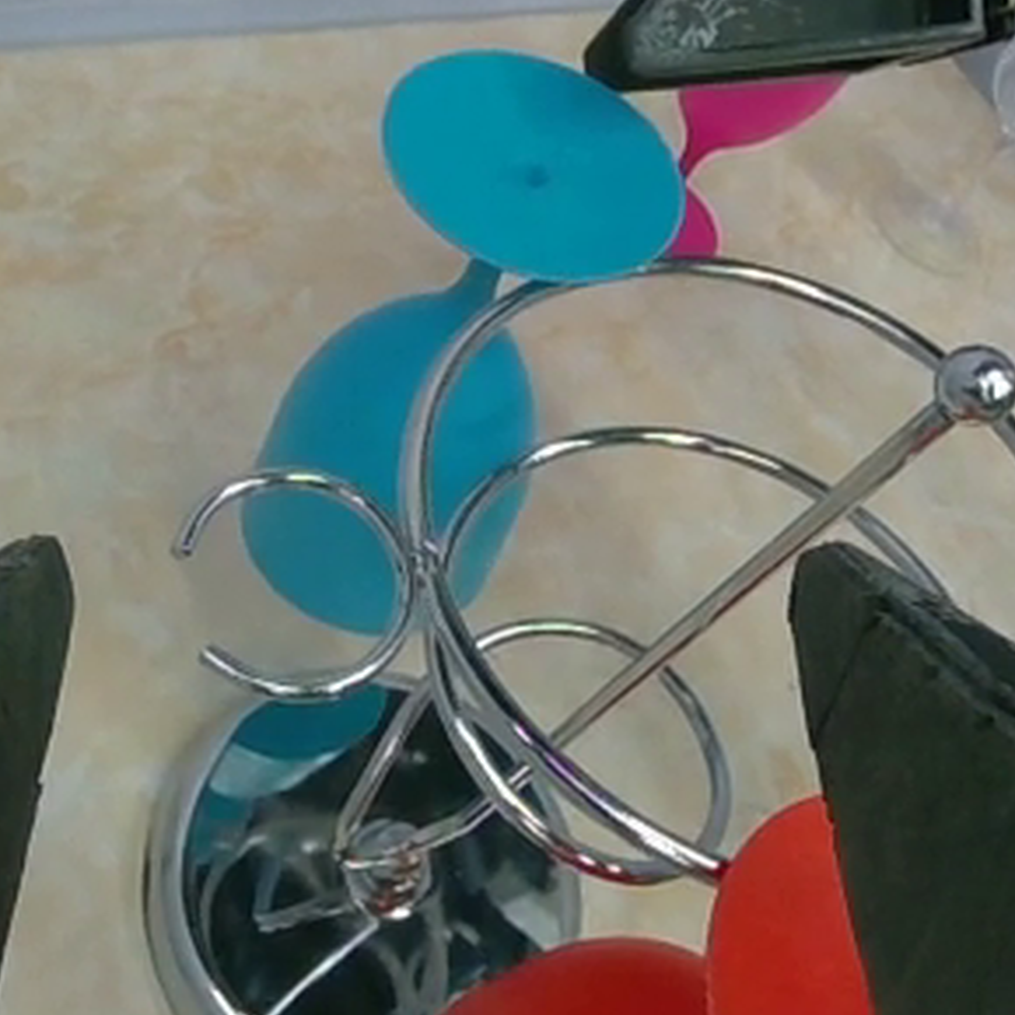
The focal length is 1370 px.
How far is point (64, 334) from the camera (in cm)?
54.5
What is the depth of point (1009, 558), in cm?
64.9
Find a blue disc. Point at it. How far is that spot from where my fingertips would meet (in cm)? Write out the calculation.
Where the fingertips would meet: pixel (432, 577), depth ~ 14.9 cm
Blue disc: pixel (519, 155), depth ~ 32.9 cm
Ahead = object depth - fingertip depth = 32.9 - 14.9 = 18.0 cm
Right of the fingertips ~ 2.2 cm
Down from the fingertips ~ -7.8 cm
Total distance = sqrt(ahead**2 + right**2 + down**2) = sqrt(18.0**2 + 2.2**2 + (-7.8)**2) = 19.7 cm
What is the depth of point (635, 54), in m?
0.317
